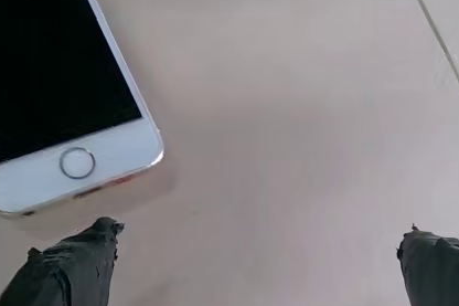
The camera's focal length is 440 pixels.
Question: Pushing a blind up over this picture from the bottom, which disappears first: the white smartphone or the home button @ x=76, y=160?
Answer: the home button

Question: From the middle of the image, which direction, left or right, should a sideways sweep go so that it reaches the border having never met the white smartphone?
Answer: right

